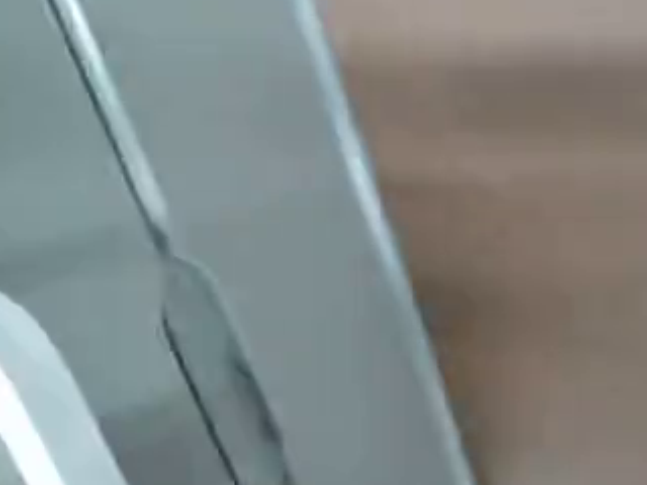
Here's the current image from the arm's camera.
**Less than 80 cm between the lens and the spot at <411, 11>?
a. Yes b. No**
a

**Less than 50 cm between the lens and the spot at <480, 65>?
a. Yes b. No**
a

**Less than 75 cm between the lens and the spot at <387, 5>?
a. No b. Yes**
b

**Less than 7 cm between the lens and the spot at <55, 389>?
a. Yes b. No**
b

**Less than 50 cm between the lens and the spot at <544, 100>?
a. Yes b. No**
a

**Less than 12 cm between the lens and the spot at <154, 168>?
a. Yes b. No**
b

